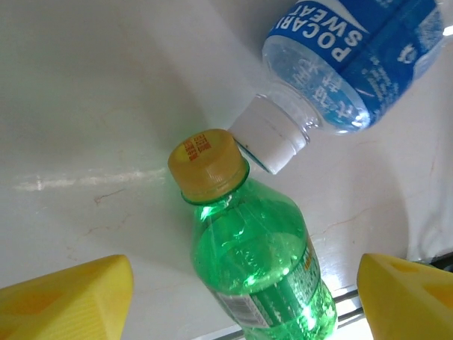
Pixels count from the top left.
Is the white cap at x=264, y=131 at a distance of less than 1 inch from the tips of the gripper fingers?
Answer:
No
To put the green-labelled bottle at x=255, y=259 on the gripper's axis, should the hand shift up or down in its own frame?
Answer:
Down
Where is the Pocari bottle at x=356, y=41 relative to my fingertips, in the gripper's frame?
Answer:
1.6 inches right, then 2.6 inches up, then 1.7 inches forward
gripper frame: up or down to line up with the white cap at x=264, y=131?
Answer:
Up
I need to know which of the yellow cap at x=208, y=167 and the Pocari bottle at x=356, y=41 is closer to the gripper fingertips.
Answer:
The yellow cap
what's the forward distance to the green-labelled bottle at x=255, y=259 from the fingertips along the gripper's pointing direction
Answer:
1 inch
